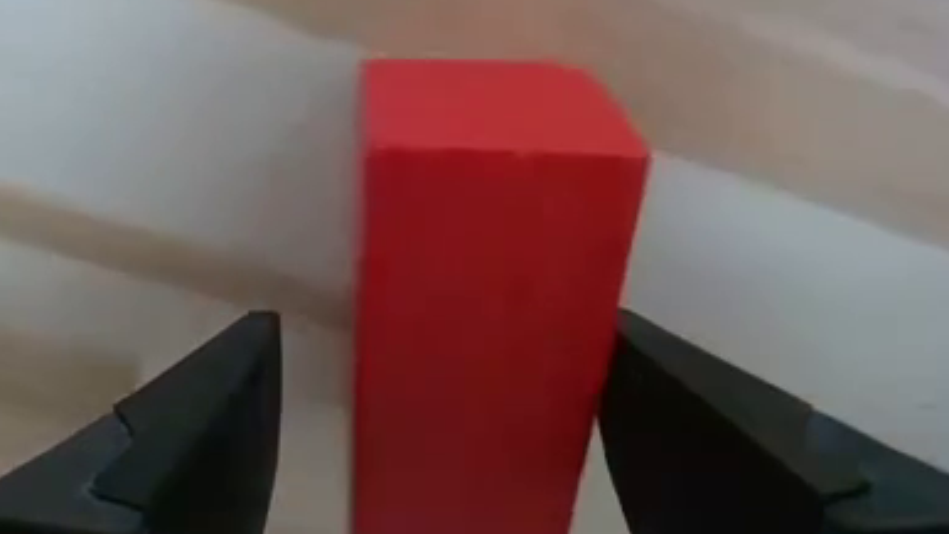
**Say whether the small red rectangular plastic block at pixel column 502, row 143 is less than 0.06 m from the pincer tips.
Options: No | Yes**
Yes

